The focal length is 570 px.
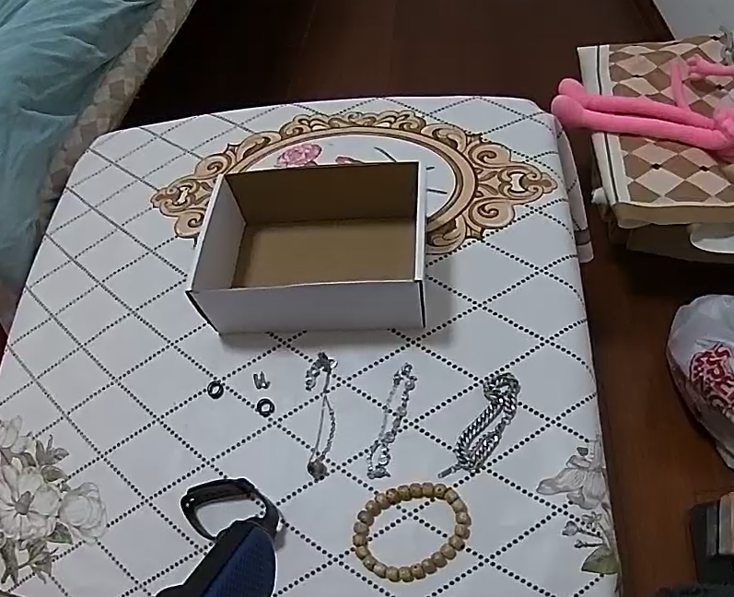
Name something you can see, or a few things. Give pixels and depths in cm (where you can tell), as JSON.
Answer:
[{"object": "silver bracelet", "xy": [390, 421]}, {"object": "patterned table", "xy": [82, 310], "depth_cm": 52.5}, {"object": "empty open cardboard box", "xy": [317, 255], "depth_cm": 51.0}, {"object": "black watch band", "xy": [229, 504]}, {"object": "pendant necklace", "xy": [323, 416]}, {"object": "chunky chain", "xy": [487, 426]}]

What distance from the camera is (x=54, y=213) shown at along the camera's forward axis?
1.995 ft

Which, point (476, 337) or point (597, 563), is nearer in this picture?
point (597, 563)

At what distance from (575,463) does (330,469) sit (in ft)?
0.598

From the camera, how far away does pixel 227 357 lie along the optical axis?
18.59 inches

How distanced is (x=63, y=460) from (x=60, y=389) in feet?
0.228

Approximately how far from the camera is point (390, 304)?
1.408ft

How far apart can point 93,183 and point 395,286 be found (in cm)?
43.7

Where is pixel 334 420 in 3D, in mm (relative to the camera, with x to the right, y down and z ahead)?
(-26, 92, 430)

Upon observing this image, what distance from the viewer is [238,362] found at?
468 mm

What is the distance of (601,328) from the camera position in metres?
0.918

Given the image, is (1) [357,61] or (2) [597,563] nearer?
(2) [597,563]

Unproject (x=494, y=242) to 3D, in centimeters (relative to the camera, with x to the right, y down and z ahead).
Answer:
(11.1, -5.0, 49.6)

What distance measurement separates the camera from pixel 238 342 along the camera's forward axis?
47.9 centimetres

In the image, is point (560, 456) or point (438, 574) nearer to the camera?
point (438, 574)

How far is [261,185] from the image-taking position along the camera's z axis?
498mm

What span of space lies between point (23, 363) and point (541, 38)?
142.6 cm

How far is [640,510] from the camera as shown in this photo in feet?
2.459
